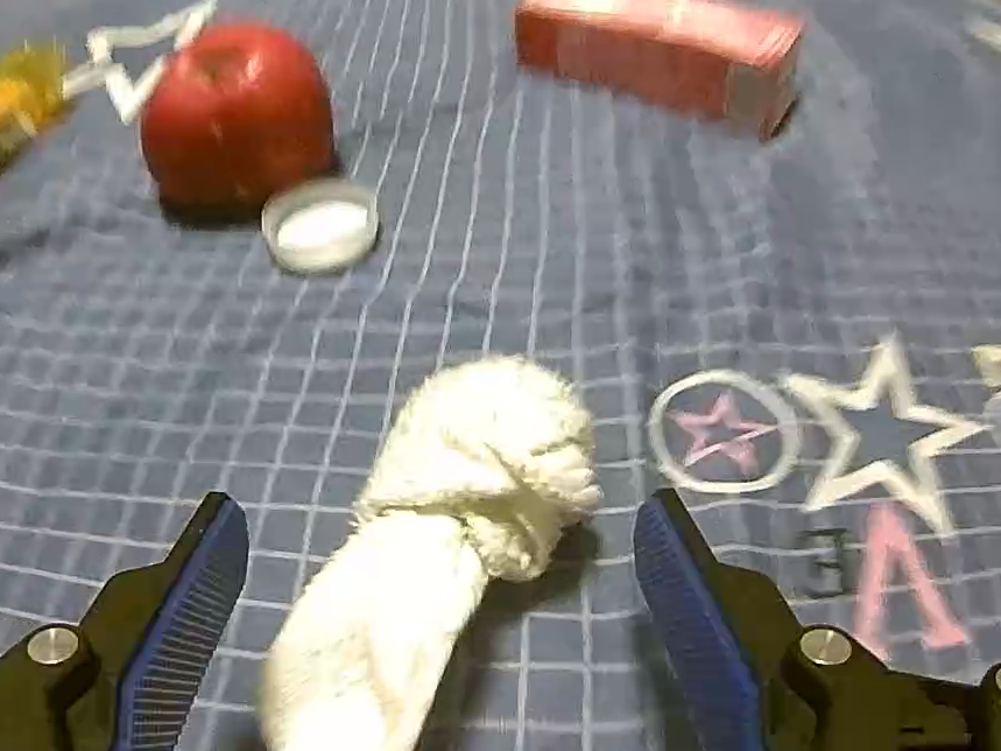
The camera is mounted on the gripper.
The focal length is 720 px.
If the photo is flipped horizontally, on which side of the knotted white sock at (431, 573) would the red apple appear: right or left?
right
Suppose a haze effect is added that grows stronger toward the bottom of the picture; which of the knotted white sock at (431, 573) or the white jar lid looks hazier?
the knotted white sock
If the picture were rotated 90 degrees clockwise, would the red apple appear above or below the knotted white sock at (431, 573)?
above
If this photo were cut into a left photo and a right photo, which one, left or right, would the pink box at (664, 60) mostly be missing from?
left
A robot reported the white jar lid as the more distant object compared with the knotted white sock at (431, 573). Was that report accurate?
yes
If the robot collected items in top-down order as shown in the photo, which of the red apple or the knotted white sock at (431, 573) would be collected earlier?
the red apple
